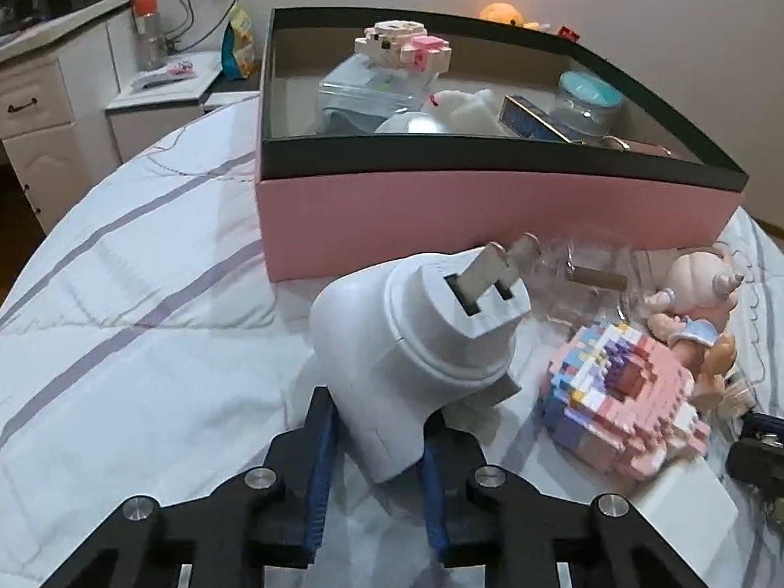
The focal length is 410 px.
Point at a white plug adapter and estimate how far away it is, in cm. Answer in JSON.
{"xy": [414, 335], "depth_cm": 8.9}
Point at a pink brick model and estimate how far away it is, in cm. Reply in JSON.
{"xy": [617, 392], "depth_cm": 10.9}
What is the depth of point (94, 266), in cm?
14.7
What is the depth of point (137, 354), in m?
0.125
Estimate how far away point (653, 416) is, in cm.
9.8
